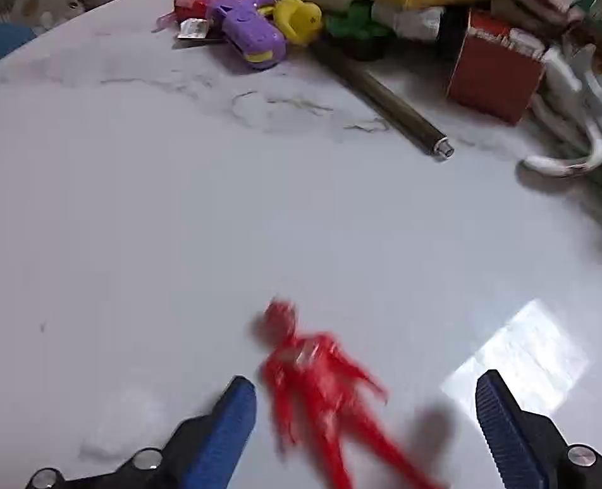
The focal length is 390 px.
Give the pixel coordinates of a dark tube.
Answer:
(389, 99)

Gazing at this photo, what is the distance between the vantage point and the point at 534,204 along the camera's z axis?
16.0 cm

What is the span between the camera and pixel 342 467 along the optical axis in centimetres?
9.8

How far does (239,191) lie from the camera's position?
6.29 inches

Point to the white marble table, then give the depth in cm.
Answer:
[111, 226], 15.1 cm

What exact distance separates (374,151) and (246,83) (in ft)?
0.291

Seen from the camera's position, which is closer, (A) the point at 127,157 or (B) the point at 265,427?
(B) the point at 265,427

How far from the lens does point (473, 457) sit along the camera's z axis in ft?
0.322

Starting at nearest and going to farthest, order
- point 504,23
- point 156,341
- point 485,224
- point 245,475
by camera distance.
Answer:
point 245,475 → point 156,341 → point 485,224 → point 504,23

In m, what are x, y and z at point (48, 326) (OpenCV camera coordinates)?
(-0.100, 0.028, 0.125)

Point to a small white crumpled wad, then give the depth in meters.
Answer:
(124, 415), 0.108 meters

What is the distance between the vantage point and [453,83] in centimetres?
20.0

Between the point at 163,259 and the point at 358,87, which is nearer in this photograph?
the point at 163,259

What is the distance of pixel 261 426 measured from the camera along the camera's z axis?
0.107 m

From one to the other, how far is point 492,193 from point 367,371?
104 millimetres

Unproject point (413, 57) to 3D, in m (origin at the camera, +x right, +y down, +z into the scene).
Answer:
(0.071, -0.130, 0.237)

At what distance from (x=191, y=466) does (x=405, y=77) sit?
228mm

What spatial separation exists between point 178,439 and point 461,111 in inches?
8.28

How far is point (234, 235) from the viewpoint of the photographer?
0.147m

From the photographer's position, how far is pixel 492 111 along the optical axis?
0.656 feet
